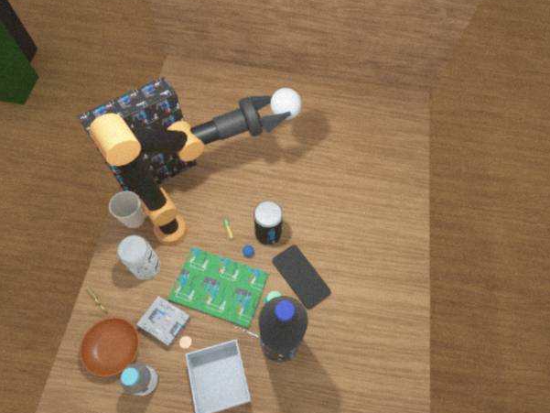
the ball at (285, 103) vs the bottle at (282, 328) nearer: the bottle
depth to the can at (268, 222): 967 mm
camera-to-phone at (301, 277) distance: 1031 mm
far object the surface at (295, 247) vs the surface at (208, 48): the surface at (208, 48)
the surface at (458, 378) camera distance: 1615 mm
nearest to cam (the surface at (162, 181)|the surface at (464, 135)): the surface at (162, 181)
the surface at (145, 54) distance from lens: 2313 mm
